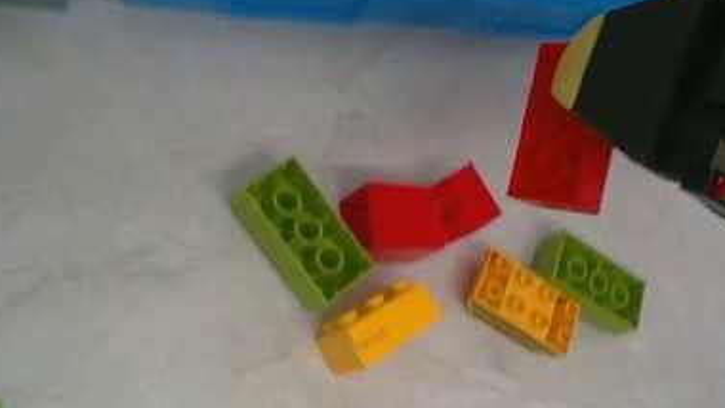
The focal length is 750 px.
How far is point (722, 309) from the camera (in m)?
0.492
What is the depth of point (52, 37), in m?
0.324
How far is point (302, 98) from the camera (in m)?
0.379
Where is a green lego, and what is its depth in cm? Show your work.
Location: (300, 231)
Edge pixels: (260, 177), (344, 292)
Size in the image = √((344 − 260)² + (292 − 177)²) = 142 px
Actual size ≈ 6.4 cm
Distance = focal length × actual size ÷ size in the image = 750 × 6.4 ÷ 142 = 33.8 cm
